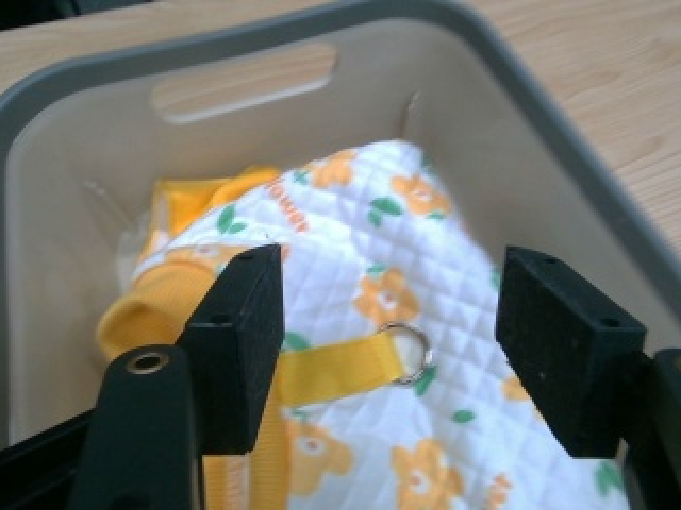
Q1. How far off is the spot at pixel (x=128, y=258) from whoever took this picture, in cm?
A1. 22.7 centimeters

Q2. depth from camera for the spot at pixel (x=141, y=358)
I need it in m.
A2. 0.069 meters

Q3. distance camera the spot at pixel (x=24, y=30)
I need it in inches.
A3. 12.5 inches

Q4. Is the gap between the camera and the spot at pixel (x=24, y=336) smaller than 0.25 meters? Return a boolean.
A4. True

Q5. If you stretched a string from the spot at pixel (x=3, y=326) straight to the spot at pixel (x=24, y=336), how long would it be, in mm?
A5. 8 millimeters

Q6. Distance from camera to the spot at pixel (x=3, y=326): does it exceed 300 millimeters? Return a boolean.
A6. False

